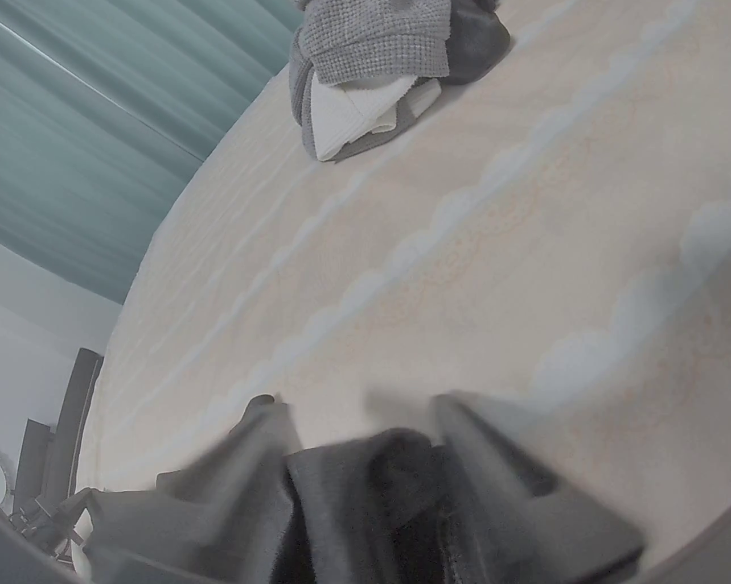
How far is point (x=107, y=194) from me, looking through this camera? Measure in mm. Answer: ~1281 mm
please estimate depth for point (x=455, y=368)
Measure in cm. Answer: ~9.8 cm
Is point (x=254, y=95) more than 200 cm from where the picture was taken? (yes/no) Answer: no
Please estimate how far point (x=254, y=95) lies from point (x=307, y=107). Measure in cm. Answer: ~126.1 cm
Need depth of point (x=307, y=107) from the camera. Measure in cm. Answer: ~21.8 cm
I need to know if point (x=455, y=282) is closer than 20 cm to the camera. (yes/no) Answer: yes
